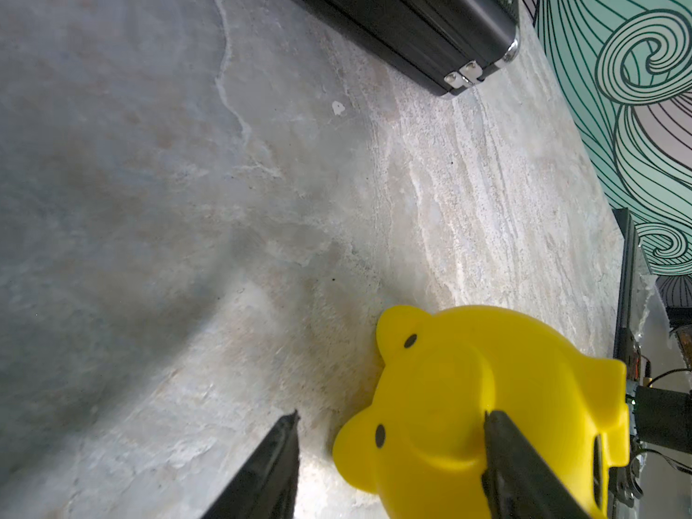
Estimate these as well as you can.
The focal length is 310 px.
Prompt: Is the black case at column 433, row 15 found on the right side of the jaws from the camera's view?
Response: yep

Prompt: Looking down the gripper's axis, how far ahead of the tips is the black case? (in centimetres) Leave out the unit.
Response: 14.1

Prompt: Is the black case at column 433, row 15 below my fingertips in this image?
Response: nope

